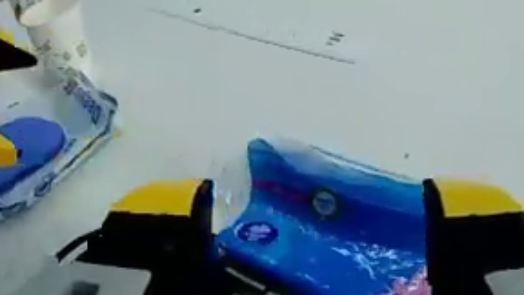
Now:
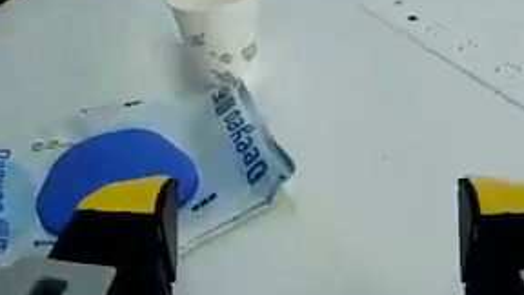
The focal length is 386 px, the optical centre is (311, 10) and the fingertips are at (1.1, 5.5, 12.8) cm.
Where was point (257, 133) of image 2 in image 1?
[93, 93]
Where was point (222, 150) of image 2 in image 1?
[75, 111]
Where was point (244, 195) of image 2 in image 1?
[92, 131]
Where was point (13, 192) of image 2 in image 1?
out of view
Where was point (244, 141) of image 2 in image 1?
[87, 100]
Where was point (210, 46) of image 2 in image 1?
[54, 49]
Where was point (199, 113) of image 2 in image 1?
[56, 97]
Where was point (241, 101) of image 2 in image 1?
[81, 82]
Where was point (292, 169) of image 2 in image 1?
[116, 103]
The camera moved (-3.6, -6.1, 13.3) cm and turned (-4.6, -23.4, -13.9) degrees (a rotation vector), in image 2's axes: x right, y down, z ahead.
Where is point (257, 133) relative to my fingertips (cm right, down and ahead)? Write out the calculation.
Match in image 1: (93, 93)
Lens distortion: significant, but it mostly cancels in the depth
With the camera's turn undone = (93, 93) rotated by (4.6, 23.4, 13.9) degrees = (262, 23)
Disparity in y = 23 − 133 = -110 px
Pixels from centre = 23 − 10 = 13 px
Depth = (focal length × move down − pixels from centre × move ahead) ÷ disparity = (386 × (-6.1) − 13 × 13.3) ÷ (-110) = (-2354.6 − 172.9) ÷ (-110) = -2527.5 ÷ (-110) = 23.0 cm
Right of the camera ≈ -3.3 cm
Down from the camera ≈ 7.6 cm
From the fingertips = (right, down, depth) − fingertips = (-3.3, 7.6, 23.0) − (1.1, 5.5, 12.8) = (-4.4, 2.1, 10.2) cm
Between the fingers? no
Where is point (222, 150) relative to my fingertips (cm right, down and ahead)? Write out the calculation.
Match in image 1: (75, 111)
Lens distortion: significant, but it mostly cancels in the depth
With the camera's turn undone = (75, 111) rotated by (4.6, 23.4, 13.9) degrees = (246, 34)
Disparity in y = 34 − 150 = -116 px
Pixels from centre = 34 − 10 = 24 px
Depth = (focal length × move down − pixels from centre × move ahead) ÷ disparity = (386 × (-6.1) − 24 × 13.3) ÷ (-116) = (-2354.6 − 319.2) ÷ (-116) = -2673.8 ÷ (-116) = 23.1 cm
Right of the camera ≈ -5.6 cm
Down from the camera ≈ 8.9 cm
From the fingertips = (right, down, depth) − fingertips = (-5.6, 8.9, 23.1) − (1.1, 5.5, 12.8) = (-6.7, 3.4, 10.3) cm
Between the fingers? no
